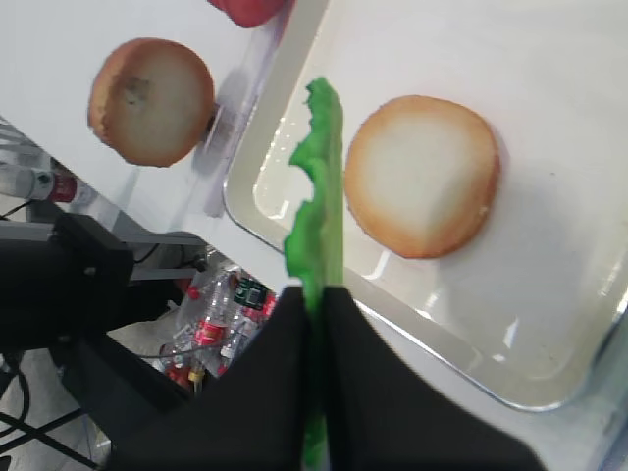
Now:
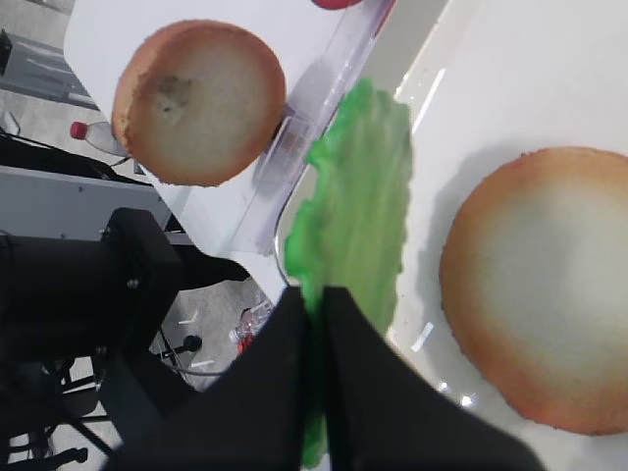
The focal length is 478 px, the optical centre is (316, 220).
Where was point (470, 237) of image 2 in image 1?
[359, 160]
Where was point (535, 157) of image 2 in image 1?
[387, 105]
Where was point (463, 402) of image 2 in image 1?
[369, 271]
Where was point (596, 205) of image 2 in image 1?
[423, 124]
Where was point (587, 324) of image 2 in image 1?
[429, 192]
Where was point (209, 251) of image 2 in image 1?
[160, 230]
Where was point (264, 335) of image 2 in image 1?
on the gripper
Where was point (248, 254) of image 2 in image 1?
[196, 222]
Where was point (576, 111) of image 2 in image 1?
[409, 78]
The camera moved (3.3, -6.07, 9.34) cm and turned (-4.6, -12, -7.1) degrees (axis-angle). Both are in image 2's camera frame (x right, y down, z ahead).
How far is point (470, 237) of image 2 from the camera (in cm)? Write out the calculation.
Match in image 1: (359, 160)
Lens distortion: small
With the camera's turn undone = (359, 160) rotated by (4.6, 12, 7.1) degrees = (475, 130)
Parallax in y = 130 - 237 = -107 px
Pixels from centre = 130 - 220 = -90 px
Depth = (focal length * move down - pixels from centre * move ahead) / parallax = (478 * (-6.07) - (-90) * 9.34) / (-107) = (-2901.46 - (-840.6)) / (-107) = -2060.86 / (-107) = 19.3 cm
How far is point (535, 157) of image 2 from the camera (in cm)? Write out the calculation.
Match in image 1: (387, 105)
Lens distortion: small
With the camera's turn undone = (387, 105) rotated by (4.6, 12, 7.1) degrees = (515, 72)
Parallax in y = 72 - 157 = -85 px
Pixels from centre = 72 - 220 = -148 px
Depth = (focal length * move down - pixels from centre * move ahead) / parallax = (478 * (-6.07) - (-148) * 9.34) / (-85) = (-2901.46 - (-1382.32)) / (-85) = -1519.14 / (-85) = 17.9 cm
